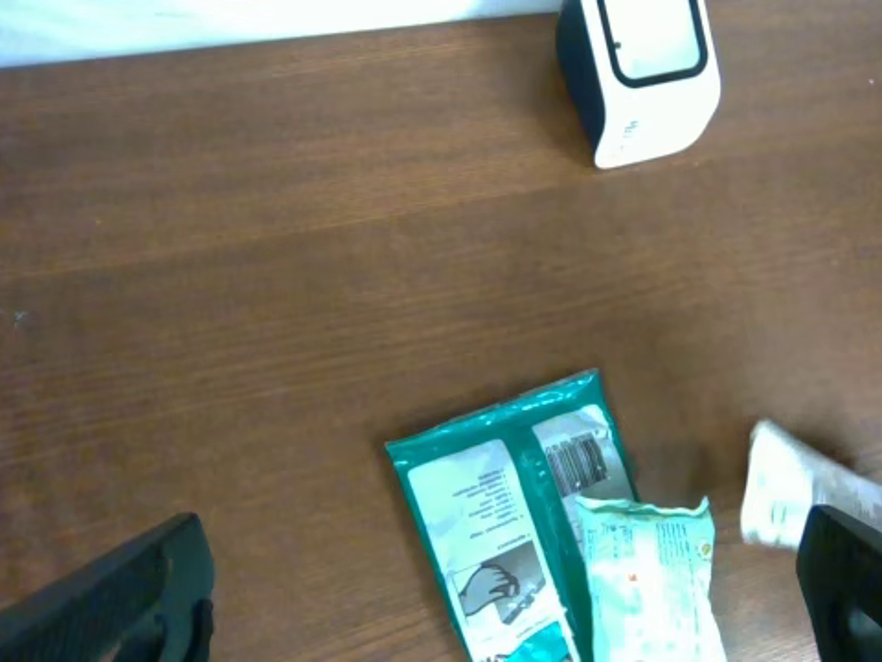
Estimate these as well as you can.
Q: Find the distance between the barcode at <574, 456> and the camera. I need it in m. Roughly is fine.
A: 0.37
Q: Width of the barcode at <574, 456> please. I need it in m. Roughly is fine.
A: 0.03
